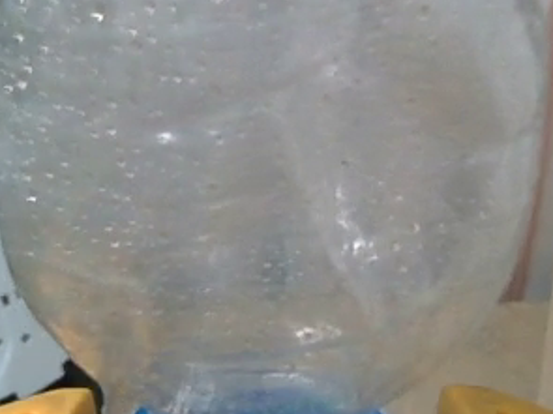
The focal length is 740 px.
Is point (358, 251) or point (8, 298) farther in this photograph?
point (8, 298)

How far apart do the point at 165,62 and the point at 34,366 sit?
469mm

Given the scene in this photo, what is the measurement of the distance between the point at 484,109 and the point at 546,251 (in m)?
0.906

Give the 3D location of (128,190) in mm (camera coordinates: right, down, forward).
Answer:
(-12, -1, 60)

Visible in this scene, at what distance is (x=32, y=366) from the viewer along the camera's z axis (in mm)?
484

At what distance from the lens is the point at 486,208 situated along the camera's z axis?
2.61 inches

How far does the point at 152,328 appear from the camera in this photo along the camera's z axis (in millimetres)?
65

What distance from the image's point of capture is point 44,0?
5.9cm

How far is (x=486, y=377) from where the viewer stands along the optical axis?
746mm

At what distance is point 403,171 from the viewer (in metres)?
0.062

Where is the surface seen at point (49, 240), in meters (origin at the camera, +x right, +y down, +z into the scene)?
(-0.020, 0.003, 0.065)

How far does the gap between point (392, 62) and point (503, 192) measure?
0.017 meters

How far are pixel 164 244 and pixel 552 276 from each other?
940 mm

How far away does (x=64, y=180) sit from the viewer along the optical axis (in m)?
0.062

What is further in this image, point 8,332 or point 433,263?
point 8,332

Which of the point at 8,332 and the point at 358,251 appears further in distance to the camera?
the point at 8,332

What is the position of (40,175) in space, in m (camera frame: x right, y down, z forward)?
(-0.020, -0.003, 0.063)

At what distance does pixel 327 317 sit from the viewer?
0.064m

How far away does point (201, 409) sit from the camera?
0.068 meters
